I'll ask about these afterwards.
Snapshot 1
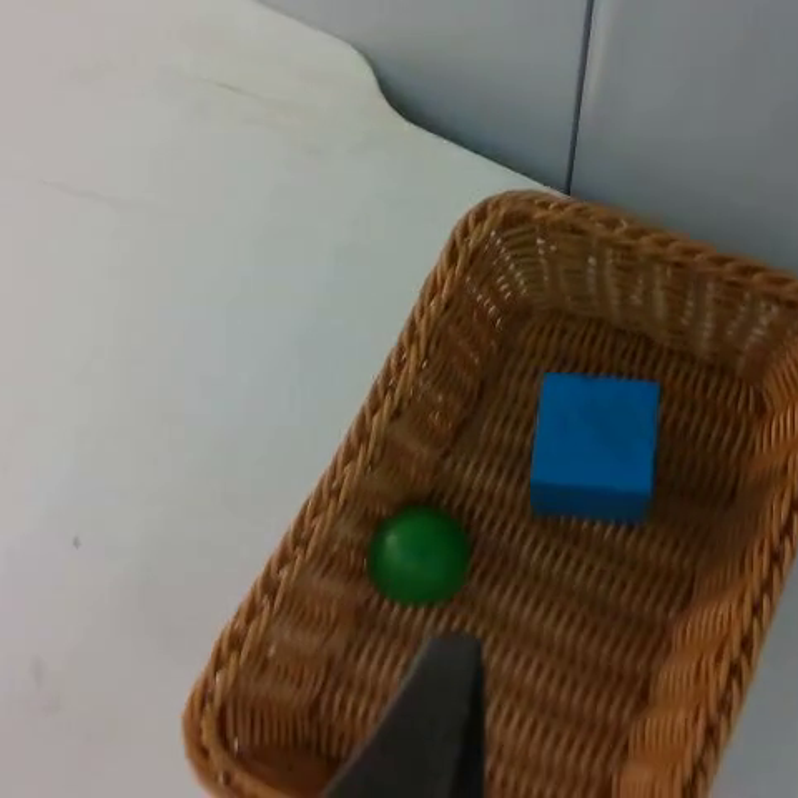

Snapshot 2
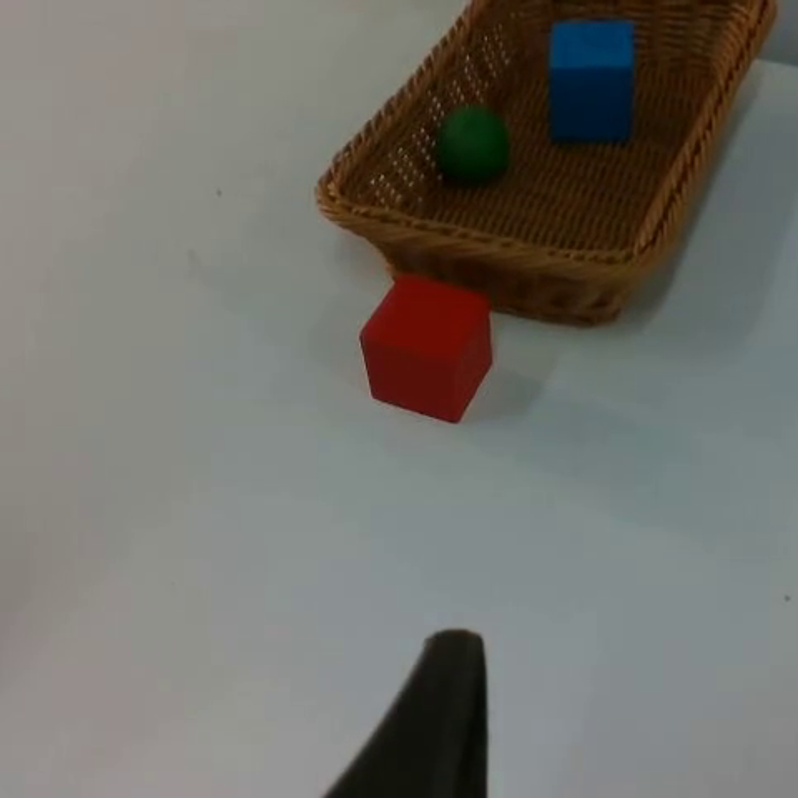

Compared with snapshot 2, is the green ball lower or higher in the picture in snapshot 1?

Lower.

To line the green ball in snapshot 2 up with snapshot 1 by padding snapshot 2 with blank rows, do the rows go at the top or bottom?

Top.

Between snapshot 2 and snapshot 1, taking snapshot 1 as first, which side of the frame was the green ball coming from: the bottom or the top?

The bottom.

